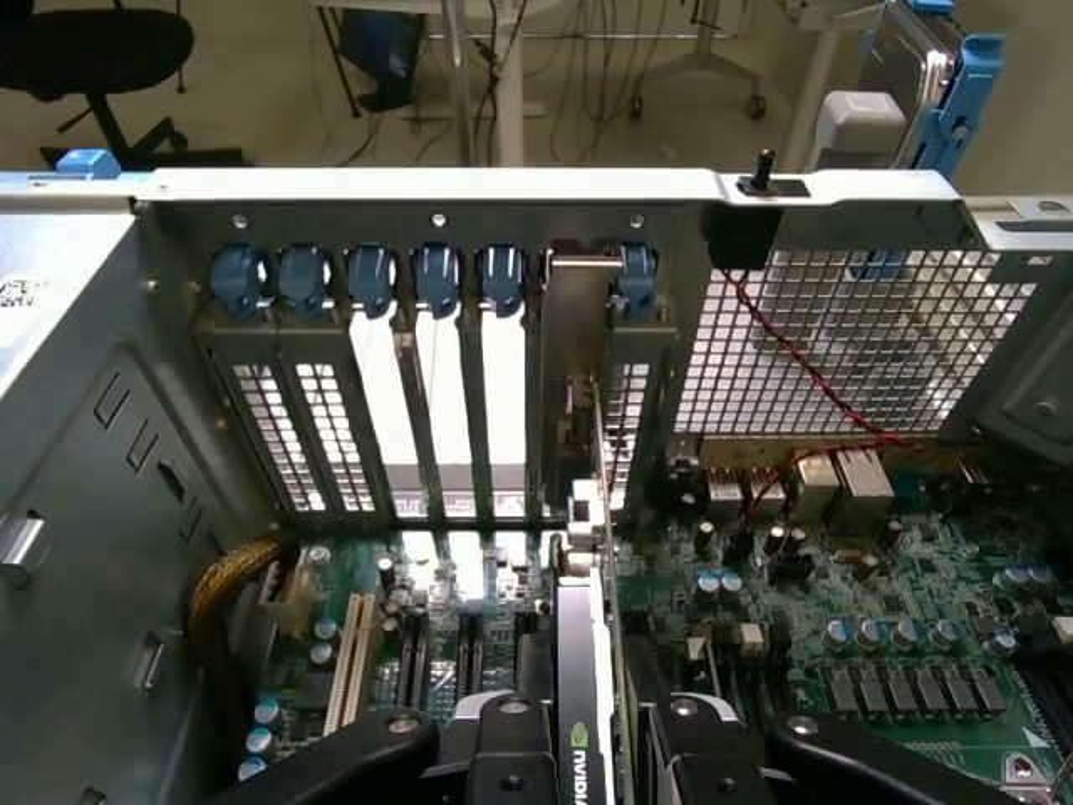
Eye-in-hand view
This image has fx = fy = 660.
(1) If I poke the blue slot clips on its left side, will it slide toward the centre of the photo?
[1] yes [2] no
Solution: 1
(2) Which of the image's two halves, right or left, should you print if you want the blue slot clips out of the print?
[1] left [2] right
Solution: 2
